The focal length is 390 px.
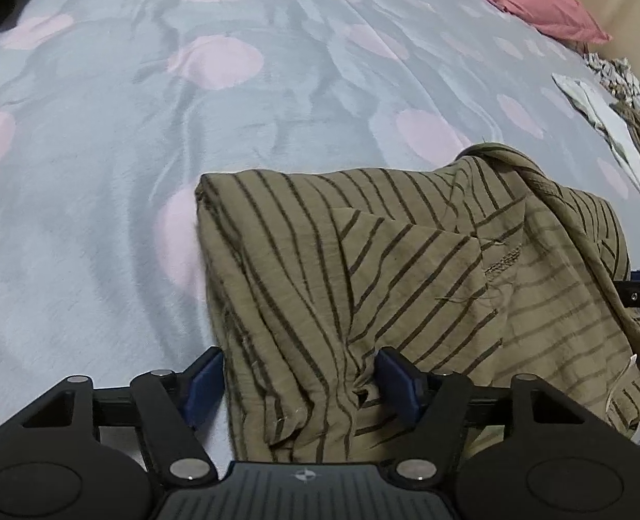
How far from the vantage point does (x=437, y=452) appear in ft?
0.214

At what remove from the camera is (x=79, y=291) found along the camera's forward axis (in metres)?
0.145

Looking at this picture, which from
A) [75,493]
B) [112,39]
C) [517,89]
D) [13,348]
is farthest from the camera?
[517,89]

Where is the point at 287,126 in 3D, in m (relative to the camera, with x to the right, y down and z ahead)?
(-0.019, -0.083, 0.231)

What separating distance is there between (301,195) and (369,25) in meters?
0.316

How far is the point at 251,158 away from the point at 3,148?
0.496ft

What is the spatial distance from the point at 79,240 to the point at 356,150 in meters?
0.169

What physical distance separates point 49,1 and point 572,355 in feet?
1.648

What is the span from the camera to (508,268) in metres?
0.169

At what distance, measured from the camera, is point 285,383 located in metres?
0.127

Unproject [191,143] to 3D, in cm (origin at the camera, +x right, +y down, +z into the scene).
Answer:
(-7.1, -6.5, 20.1)

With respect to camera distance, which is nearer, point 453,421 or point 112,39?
point 453,421

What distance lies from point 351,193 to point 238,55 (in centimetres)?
17.2

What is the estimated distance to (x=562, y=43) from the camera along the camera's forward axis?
33.21 inches

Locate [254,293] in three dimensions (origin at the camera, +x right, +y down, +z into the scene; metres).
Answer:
(-0.024, 0.012, 0.138)

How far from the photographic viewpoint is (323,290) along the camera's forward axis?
143 millimetres

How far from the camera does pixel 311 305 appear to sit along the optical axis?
13.6 cm

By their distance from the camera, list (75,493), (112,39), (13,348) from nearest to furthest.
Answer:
(75,493)
(13,348)
(112,39)

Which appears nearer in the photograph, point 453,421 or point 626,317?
point 453,421

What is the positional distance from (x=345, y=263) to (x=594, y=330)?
0.138 metres

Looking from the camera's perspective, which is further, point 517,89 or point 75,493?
point 517,89

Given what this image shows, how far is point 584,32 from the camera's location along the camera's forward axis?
798 millimetres

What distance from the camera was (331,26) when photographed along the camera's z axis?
0.339 metres
